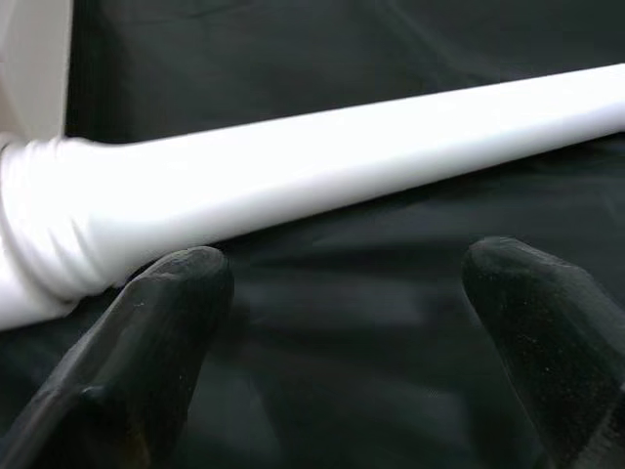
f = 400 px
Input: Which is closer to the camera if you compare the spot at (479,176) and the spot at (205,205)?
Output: spot at (205,205)
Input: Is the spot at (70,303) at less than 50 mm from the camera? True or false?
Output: false
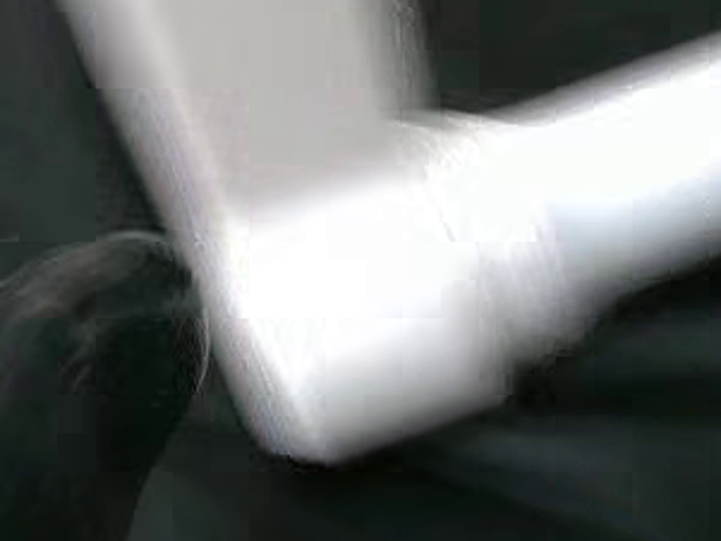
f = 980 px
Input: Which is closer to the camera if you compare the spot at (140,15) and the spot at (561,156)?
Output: spot at (140,15)
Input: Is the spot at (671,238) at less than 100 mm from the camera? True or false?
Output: false
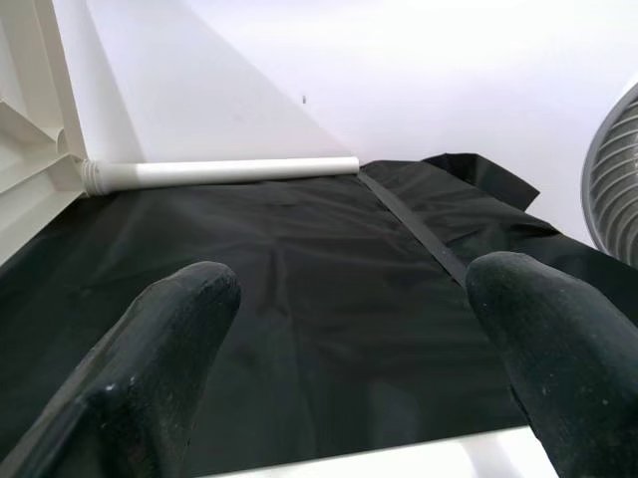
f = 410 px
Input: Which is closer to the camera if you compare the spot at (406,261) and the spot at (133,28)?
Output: spot at (406,261)
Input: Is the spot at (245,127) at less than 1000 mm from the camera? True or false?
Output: true
